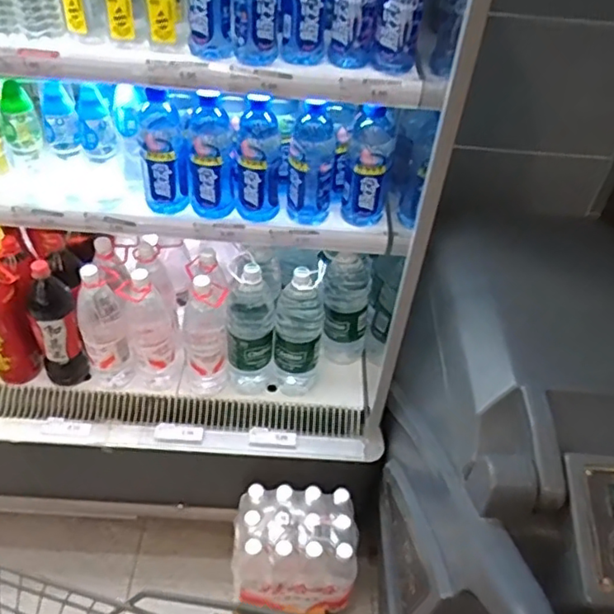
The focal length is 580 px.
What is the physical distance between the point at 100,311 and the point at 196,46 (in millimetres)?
568

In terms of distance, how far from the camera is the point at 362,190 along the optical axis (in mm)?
1118

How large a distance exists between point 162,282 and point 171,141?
353 millimetres

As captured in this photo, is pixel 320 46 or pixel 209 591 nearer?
pixel 320 46

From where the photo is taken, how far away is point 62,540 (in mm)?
1556

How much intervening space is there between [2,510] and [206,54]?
4.274 ft

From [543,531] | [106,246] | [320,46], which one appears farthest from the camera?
[106,246]

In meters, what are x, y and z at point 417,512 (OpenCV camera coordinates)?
(0.193, 0.359, 1.019)

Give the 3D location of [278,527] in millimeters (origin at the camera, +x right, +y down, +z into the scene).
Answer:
(-58, 453, 1195)

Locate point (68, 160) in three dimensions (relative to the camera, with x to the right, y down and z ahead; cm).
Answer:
(-45.2, -27.8, 110.7)

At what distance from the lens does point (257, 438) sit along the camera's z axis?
1281 mm

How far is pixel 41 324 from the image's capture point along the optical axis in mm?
1203

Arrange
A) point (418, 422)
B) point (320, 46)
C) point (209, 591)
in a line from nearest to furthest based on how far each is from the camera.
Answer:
point (320, 46), point (418, 422), point (209, 591)

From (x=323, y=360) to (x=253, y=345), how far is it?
24.9 centimetres

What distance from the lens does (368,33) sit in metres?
0.927

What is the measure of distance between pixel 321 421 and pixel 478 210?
2.131ft

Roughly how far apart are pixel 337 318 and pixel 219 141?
47.4 cm

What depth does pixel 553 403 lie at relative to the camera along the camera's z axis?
780 millimetres

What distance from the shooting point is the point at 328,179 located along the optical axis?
1173 mm

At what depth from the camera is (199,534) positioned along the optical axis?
4.984ft

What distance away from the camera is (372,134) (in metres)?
1.102
